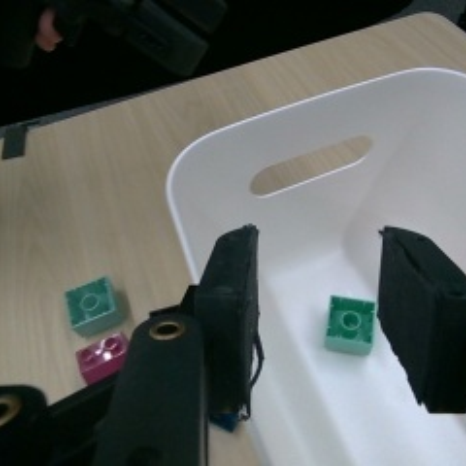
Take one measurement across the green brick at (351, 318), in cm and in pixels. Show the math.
Actual size: about 3.5 cm
Opposite edges: (346, 352), (354, 300)
Size in pixels = sqrt((354 - 346)^2 + (352 - 300)^2) = 53 px
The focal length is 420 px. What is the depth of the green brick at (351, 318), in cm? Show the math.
Depth = focal length * actual size / size in pixels = 420 * 3.5 / 53 = 27.7 cm
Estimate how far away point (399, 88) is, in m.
0.24
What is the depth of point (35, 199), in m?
0.39
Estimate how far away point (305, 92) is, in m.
0.46
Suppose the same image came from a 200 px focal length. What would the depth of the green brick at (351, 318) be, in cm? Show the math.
Depth = focal length * actual size / size in pixels = 200 * 3.5 / 53 = 13.2 cm
